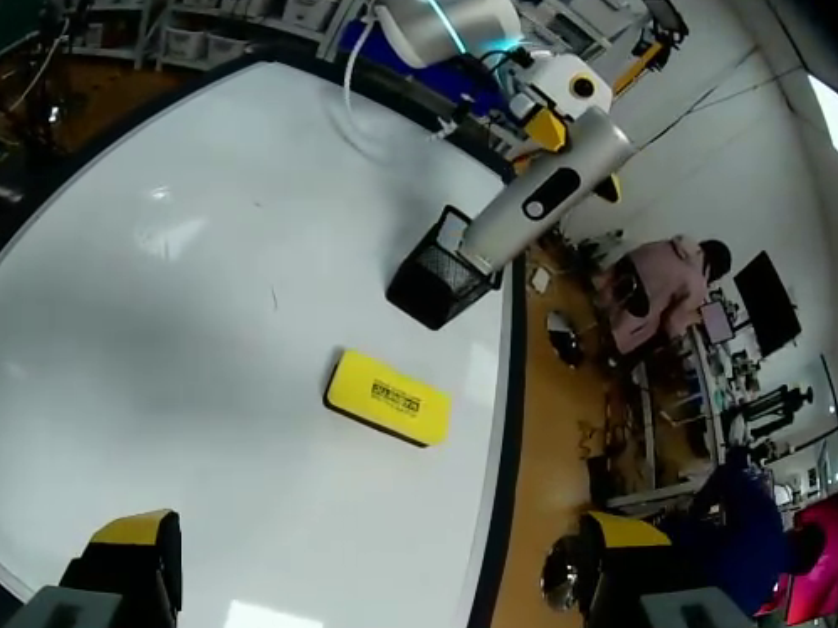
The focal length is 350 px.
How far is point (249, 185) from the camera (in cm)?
35.4
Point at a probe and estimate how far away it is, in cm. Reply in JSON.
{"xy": [556, 190], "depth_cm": 22.4}
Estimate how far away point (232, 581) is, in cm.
20.9
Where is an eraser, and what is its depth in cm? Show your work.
Pixel: (388, 398)
Endpoints: (331, 374), (448, 426)
Apparent size = sqrt((448 - 331)^2 + (426 - 374)^2) = 128 px
Real size ≈ 11.4 cm
Depth = focal length * real size / apparent size = 350 * 11.4 / 128 = 31.2 cm
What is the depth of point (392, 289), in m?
0.372
